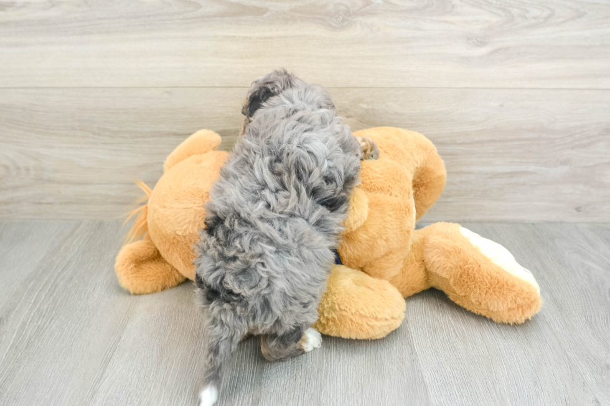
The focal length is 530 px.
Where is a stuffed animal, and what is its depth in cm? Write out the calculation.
Position in the image: (363, 242)
Endpoints: (133, 214), (531, 276)
Apparent size = sqrt((531 - 133)^2 + (276 - 214)^2) = 403 px
Real size: about 51.0 cm
Depth = focal length * real size / apparent size = 530 * 51.0 / 403 = 67.1 cm
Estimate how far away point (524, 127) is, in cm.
82.8
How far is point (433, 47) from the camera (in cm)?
77.7
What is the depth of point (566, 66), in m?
0.794
